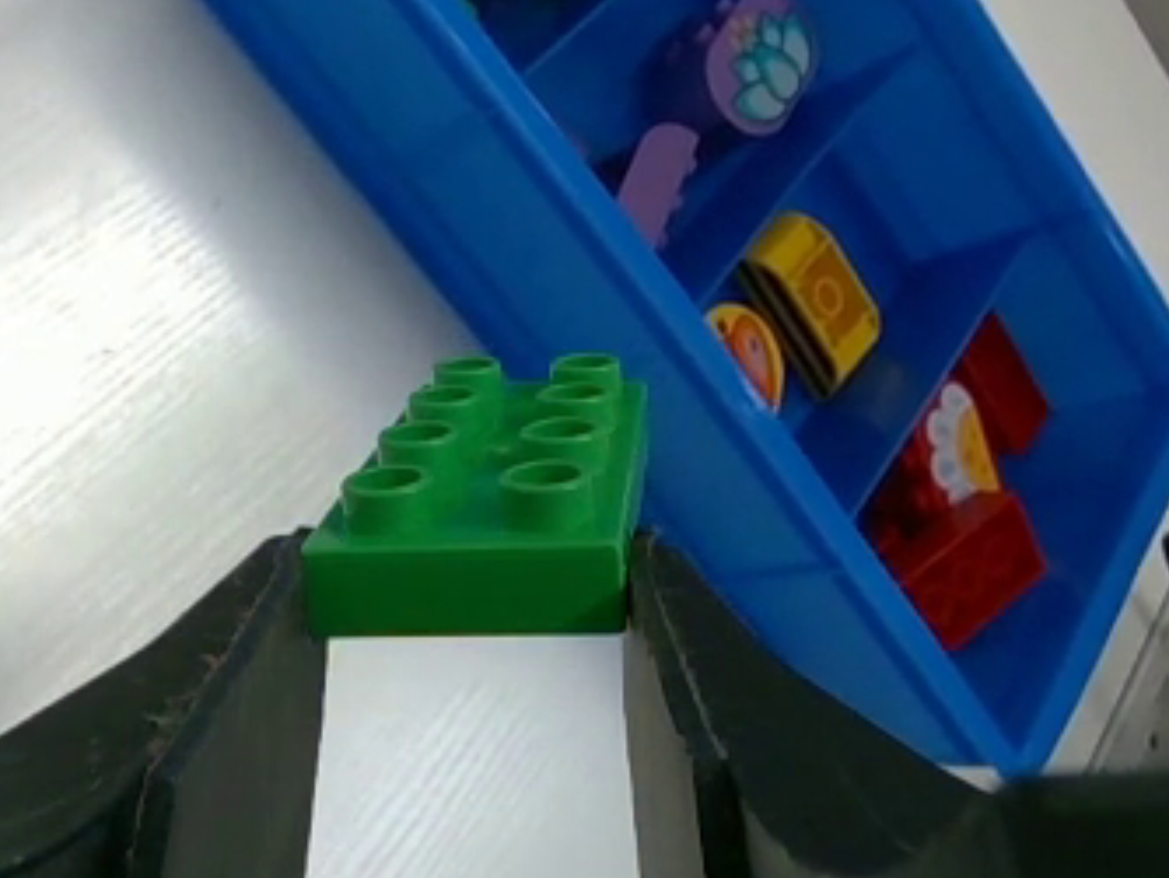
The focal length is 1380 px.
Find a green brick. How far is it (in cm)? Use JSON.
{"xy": [488, 522], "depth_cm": 14.1}
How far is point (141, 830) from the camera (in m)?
0.08
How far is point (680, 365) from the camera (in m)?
0.37
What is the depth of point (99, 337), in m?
0.36
